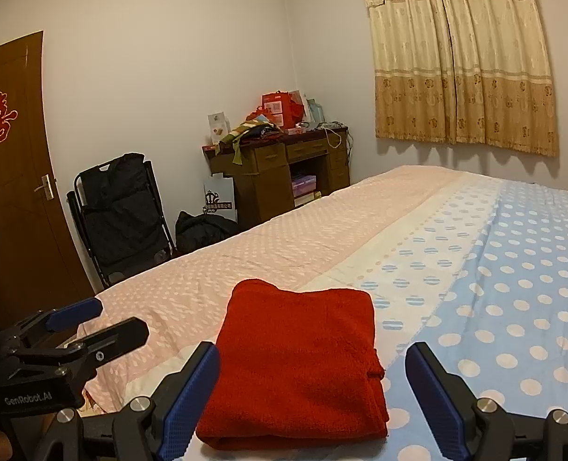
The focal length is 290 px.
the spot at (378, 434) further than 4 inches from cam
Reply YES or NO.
YES
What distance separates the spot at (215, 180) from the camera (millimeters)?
around 2175 millimeters
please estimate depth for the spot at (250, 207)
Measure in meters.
around 1.978 meters
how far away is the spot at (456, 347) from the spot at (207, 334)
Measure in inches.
around 13.0 inches
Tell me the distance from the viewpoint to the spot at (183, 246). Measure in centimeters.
around 187.8 centimeters
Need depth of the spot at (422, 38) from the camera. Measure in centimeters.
around 165.6 centimeters
